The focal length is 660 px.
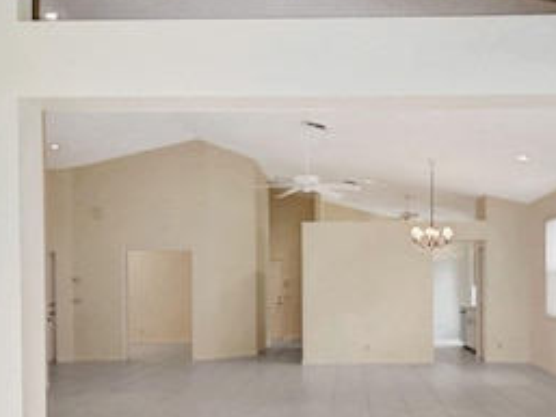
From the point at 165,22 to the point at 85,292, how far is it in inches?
367

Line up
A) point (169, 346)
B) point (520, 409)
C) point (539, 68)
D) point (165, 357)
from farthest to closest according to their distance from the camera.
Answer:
point (169, 346) > point (165, 357) > point (520, 409) > point (539, 68)

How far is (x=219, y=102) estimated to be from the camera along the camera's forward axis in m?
3.93

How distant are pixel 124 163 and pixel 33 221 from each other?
880 centimetres

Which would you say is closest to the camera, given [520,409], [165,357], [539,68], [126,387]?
[539,68]

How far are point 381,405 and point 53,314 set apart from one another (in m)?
7.36

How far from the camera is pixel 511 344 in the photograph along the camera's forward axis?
1067 centimetres

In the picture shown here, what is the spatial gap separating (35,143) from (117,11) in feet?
2.92

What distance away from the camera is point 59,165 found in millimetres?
12427

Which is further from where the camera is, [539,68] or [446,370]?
[446,370]

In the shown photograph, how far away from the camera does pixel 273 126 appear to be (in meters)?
9.27

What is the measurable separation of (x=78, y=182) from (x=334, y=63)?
9.75 m

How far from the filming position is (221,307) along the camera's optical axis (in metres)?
12.3

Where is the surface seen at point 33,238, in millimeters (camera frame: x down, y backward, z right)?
(197, -3998, -1377)

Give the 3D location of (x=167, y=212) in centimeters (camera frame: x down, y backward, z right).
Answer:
(14, -1248, -195)

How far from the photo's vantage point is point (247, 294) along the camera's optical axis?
12784 millimetres

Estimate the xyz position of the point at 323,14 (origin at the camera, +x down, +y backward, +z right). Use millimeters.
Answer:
(-1076, -3905, 277)

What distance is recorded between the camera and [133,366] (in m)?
11.2

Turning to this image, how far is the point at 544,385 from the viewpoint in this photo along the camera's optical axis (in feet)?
26.1

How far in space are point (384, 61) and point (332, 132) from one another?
4904mm

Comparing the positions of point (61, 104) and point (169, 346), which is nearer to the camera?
point (61, 104)

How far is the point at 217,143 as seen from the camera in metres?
12.3

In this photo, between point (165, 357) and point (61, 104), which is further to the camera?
point (165, 357)
